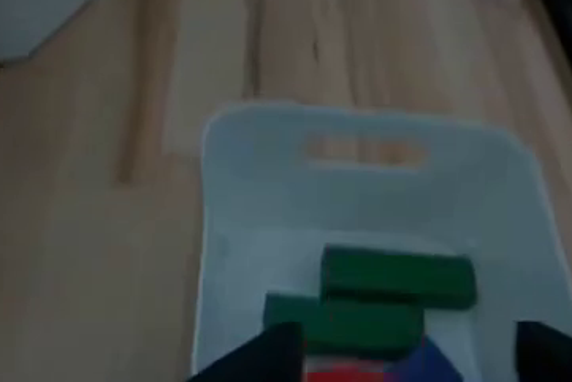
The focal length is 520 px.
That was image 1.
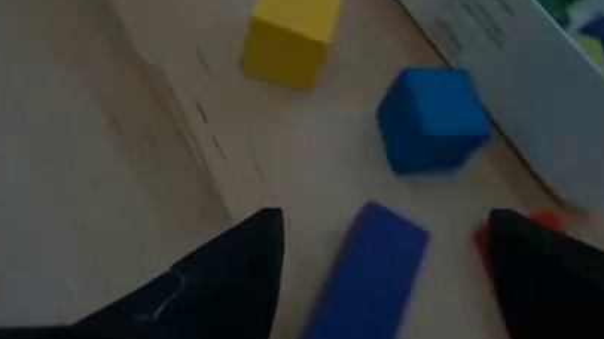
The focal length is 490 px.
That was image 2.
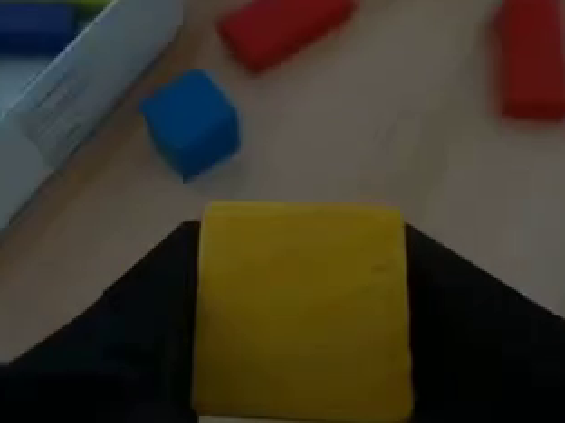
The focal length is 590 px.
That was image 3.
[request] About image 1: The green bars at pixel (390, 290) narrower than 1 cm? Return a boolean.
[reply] false
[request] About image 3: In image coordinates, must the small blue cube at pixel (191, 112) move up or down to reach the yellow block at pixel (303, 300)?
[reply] down
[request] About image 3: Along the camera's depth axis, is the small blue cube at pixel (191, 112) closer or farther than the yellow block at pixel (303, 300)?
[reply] farther
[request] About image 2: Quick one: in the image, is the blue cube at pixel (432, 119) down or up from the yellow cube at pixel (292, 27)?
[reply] down
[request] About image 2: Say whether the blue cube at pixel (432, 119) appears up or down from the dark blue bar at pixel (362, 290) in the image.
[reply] up
